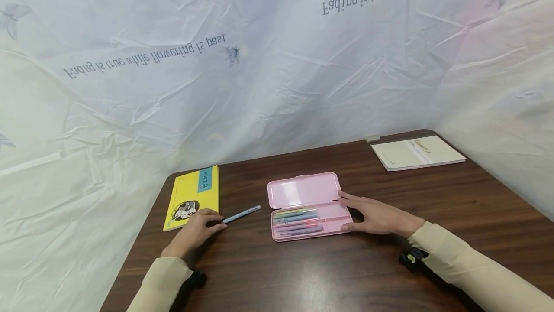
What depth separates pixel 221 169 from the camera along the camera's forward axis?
762 mm

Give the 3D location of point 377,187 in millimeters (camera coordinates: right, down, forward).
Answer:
(281, 100, 556)

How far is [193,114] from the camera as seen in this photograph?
23.28 inches

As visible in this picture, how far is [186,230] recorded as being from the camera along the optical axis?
18.83 inches

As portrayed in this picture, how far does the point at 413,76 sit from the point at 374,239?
0.496 metres

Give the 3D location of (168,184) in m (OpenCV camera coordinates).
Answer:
(-0.404, 0.123, 0.747)

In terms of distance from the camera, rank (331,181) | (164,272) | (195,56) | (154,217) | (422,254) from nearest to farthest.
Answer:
(422,254), (164,272), (195,56), (331,181), (154,217)

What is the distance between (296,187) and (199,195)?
13.05 inches

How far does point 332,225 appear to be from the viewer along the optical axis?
0.488m

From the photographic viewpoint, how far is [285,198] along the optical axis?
0.552 meters

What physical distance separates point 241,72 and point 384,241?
58.2cm

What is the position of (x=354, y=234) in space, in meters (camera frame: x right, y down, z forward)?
(0.184, 0.208, 0.470)

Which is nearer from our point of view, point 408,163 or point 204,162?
point 408,163

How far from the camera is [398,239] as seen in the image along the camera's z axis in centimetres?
44.7

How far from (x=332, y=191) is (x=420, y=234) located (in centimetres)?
21.9

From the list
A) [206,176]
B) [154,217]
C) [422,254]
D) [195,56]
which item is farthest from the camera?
[206,176]

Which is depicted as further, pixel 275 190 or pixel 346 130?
pixel 346 130

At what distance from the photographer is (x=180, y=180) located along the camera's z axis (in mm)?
745

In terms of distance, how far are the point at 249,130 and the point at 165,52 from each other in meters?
0.318

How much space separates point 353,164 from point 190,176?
58.1 cm

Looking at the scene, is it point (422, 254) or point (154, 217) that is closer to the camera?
point (422, 254)

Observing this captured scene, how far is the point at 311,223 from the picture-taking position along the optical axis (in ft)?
1.648

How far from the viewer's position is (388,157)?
0.622 m
